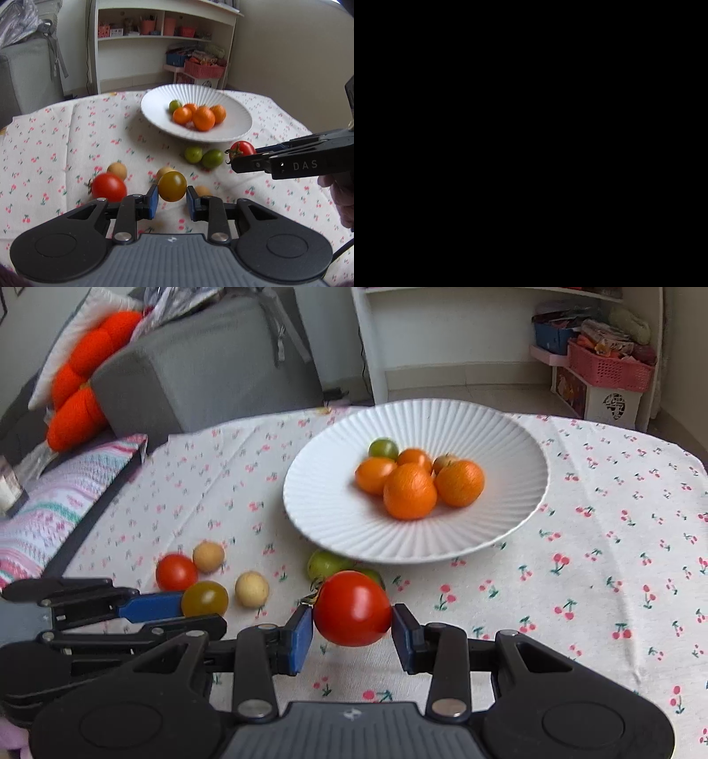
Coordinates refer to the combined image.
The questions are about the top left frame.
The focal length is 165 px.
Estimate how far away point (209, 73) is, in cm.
110.8
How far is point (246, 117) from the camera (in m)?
0.289
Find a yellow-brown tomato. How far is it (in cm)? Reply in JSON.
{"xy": [172, 186], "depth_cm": 14.4}
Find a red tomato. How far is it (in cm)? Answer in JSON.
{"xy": [242, 149], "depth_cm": 18.0}
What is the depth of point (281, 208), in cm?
18.5
